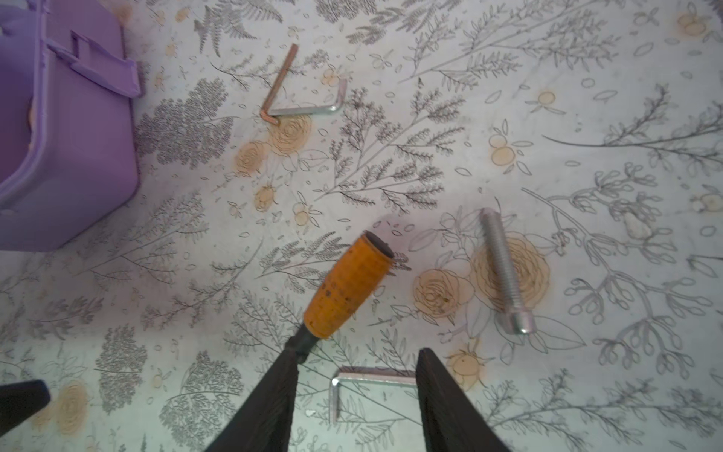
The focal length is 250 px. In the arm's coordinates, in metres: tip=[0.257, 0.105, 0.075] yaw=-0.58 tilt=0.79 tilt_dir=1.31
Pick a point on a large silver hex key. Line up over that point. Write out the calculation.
Large silver hex key: at (309, 110)
Spot straight below the gripper: (386, 338)
Gap right in the image ~ -0.055 m
Gap up in the image ~ 0.157 m
Image right, in the arm's axes = (cos(yaw), sin(yaw)) = (cos(-0.58), sin(-0.58)) = (0.836, -0.548)
Image up, in the arm's axes = (-sin(yaw), cos(yaw)) = (0.548, 0.836)
Move = gap right * image right + gap up * image up = -0.055 * (0.836, -0.548) + 0.157 * (0.548, 0.836) = (0.040, 0.161) m
Goal = tip + move = (0.257, 0.105) + (0.040, 0.161) = (0.297, 0.266) m
Distance to move = sqrt(0.040**2 + 0.161**2) = 0.166 m
Lined up already (within 0.02 m)? 0.166 >= 0.02, so no
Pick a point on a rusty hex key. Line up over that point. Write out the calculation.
Rusty hex key: at (279, 82)
Spot straight below the gripper: (386, 338)
Gap right in the image ~ -0.086 m
Gap up in the image ~ 0.191 m
Image right, in the arm's axes = (cos(yaw), sin(yaw)) = (cos(-0.58), sin(-0.58)) = (0.836, -0.548)
Image up, in the arm's axes = (-sin(yaw), cos(yaw)) = (0.548, 0.836)
Move = gap right * image right + gap up * image up = -0.086 * (0.836, -0.548) + 0.191 * (0.548, 0.836) = (0.033, 0.207) m
Goal = tip + move = (0.257, 0.105) + (0.033, 0.207) = (0.290, 0.312) m
Distance to move = sqrt(0.033**2 + 0.207**2) = 0.210 m
Lined up already (within 0.02 m)? 0.210 >= 0.02, so no
